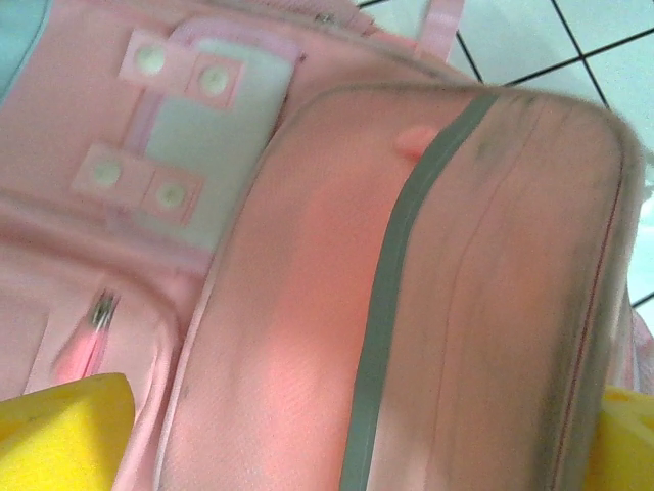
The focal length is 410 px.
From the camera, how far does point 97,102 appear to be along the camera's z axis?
0.19m

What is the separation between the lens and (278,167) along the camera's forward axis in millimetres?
184

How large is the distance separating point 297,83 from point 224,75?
0.04 m

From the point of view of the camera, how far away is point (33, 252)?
18.5cm

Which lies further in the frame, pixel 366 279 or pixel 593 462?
pixel 366 279

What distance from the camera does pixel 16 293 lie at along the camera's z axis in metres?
0.18

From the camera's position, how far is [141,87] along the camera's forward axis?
0.20 metres

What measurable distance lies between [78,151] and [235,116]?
0.243ft

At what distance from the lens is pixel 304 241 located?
0.17 meters

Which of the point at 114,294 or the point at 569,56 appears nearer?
the point at 114,294

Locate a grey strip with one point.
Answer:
[393, 298]

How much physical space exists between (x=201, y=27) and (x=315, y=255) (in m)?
0.13

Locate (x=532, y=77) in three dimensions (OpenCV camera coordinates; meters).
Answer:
(0.171, -0.140, 0.329)

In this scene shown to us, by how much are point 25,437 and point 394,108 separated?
168mm

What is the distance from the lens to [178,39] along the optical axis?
200mm

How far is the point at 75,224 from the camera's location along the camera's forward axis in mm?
183

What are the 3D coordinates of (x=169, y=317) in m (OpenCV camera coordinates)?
(-0.070, 0.031, 0.180)

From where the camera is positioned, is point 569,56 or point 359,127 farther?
point 569,56
